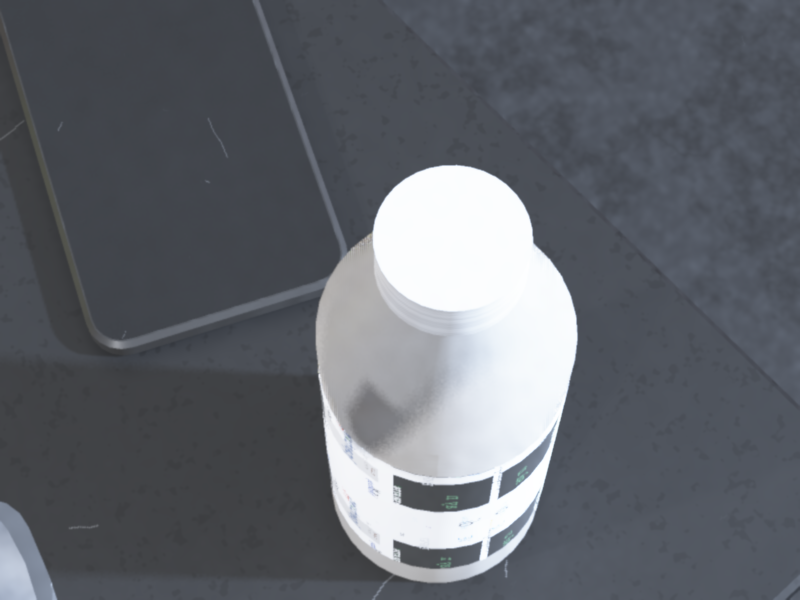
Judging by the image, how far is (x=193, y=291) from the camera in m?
0.51

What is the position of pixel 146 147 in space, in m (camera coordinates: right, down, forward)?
(-0.072, -0.043, 0.526)

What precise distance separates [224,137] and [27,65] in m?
0.06

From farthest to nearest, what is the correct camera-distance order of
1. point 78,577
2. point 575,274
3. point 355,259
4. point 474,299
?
point 575,274 > point 78,577 > point 355,259 > point 474,299

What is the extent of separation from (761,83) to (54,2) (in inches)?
31.27

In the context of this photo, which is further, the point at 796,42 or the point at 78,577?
the point at 796,42

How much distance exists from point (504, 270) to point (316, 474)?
16.4cm

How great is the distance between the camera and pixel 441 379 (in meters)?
0.37

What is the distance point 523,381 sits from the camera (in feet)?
1.24

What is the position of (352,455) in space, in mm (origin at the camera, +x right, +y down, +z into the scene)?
(-11, 35, 414)

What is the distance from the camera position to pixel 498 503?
0.43 meters

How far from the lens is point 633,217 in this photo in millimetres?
1219

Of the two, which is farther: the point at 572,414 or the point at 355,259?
the point at 572,414

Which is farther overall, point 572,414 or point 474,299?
point 572,414

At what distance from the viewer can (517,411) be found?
382mm

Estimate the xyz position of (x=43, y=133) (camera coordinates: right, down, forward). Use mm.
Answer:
(-101, -47, 527)

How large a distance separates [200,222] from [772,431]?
16.7 centimetres

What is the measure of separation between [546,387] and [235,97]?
18.3 centimetres

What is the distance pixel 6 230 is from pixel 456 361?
0.20 m

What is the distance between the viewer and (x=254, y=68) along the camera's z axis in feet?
1.76

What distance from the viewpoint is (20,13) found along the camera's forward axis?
54.2 cm

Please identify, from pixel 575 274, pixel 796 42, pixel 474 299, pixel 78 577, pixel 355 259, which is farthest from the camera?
pixel 796 42

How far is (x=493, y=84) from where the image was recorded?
49.45 inches
